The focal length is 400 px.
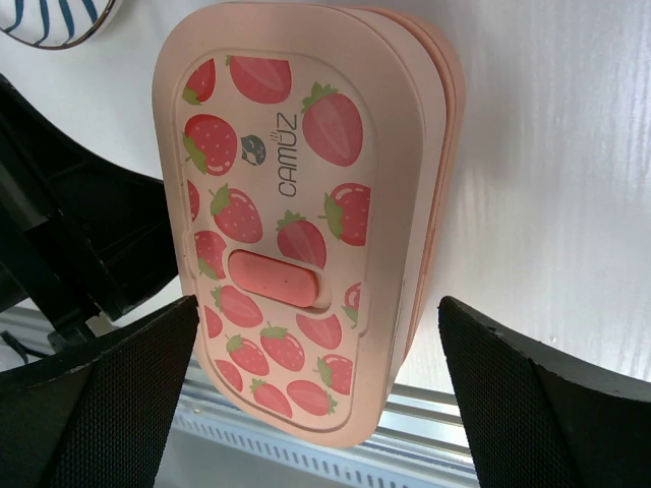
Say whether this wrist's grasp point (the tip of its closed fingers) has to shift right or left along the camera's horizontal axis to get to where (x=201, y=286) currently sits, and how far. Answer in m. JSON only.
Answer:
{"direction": "left", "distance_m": 0.046}

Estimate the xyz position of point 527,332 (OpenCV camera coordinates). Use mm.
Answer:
(115, 49, 226)

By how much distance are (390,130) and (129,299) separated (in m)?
0.133

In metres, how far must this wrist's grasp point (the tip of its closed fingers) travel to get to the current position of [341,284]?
0.025

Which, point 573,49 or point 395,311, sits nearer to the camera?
point 395,311

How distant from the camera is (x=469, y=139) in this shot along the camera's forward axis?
0.633 ft

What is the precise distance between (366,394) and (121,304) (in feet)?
0.354

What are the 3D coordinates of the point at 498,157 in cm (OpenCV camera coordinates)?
(8.3, -4.4, 19.1)

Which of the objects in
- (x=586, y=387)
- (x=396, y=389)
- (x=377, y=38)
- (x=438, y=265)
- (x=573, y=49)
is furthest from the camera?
(x=396, y=389)

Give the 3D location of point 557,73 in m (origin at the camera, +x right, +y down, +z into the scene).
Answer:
(0.098, -0.073, 0.166)

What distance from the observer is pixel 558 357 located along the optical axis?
0.091 m

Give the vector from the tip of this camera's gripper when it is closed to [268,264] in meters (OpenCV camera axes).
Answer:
(-0.016, -0.014, -0.013)

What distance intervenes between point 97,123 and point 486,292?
0.300m

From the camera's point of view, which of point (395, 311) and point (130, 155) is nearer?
point (395, 311)

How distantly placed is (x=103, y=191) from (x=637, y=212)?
23.4cm

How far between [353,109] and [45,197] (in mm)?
113

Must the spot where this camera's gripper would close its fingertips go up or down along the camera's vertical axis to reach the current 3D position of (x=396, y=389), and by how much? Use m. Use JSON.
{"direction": "down", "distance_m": 0.085}

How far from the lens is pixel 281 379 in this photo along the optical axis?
0.162 meters

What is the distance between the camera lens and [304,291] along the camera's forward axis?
0.134 meters

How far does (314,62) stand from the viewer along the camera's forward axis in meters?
0.103

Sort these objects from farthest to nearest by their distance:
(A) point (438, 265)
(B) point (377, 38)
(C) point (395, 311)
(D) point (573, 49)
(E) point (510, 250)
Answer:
(A) point (438, 265) > (E) point (510, 250) > (D) point (573, 49) > (C) point (395, 311) > (B) point (377, 38)

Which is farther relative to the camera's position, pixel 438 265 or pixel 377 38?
pixel 438 265

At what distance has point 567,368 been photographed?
0.273ft

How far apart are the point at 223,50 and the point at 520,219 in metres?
0.160

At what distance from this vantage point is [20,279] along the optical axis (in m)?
0.134

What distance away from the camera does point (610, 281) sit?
0.194 meters

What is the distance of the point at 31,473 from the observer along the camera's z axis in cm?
6.7
